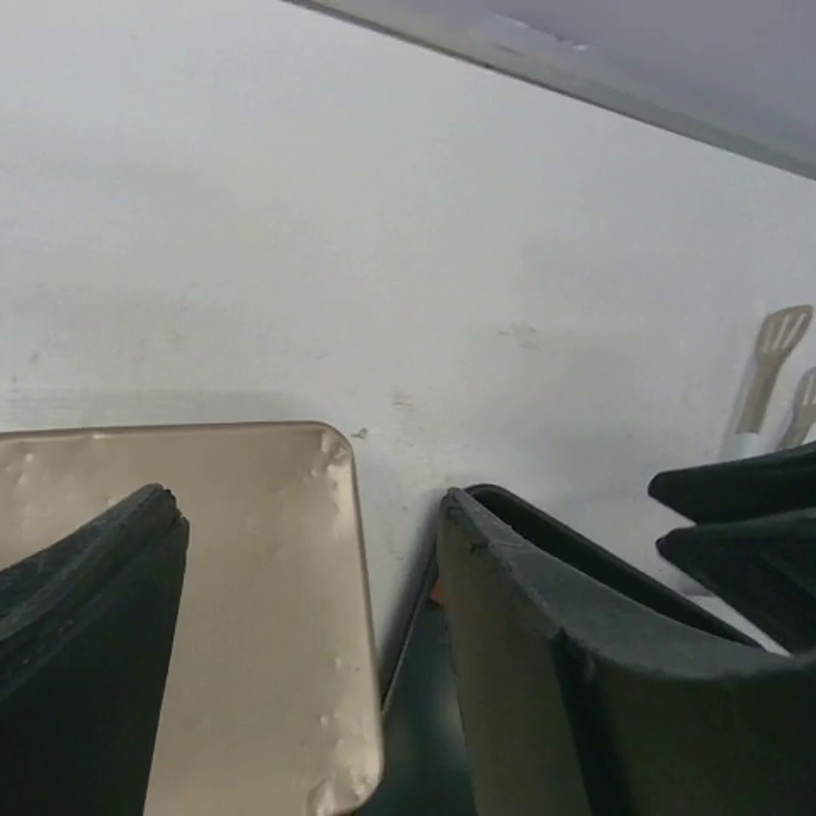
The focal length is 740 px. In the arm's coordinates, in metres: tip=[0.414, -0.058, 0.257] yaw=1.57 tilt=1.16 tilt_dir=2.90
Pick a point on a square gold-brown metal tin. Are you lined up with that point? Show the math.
Square gold-brown metal tin: pixel (271, 738)
Where the gripper would land if lowered vertically: (78, 542)
Error right in the image ≈ 0.077 m
Error up in the image ≈ -0.085 m
Image right, in the arm's axes = (cos(yaw), sin(yaw)) = (cos(1.57), sin(1.57)) = (0.001, 1.000)
Image up, in the arm's axes = (-sin(yaw), cos(yaw)) = (-1.000, 0.001)
Move = error right × image right + error up × image up = 0.077 × (0.001, 1.000) + (-0.085) × (-1.000, 0.001) = (0.085, 0.077) m
Goal = tip + move = (0.414, -0.058) + (0.085, 0.077) = (0.499, 0.019) m
Distance to move = √(0.085² + 0.077²) = 0.115 m
Lined up (within 0.02 m)? 0.115 ≥ 0.02, so no
